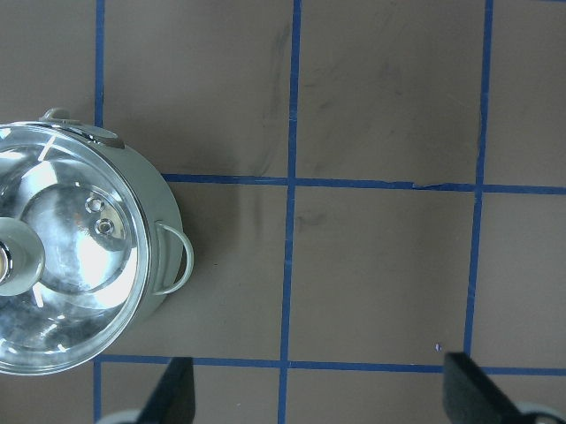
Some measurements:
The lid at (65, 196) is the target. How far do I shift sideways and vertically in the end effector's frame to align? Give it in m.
0.262 left / 0.047 up
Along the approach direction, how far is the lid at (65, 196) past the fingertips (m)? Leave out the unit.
0.310
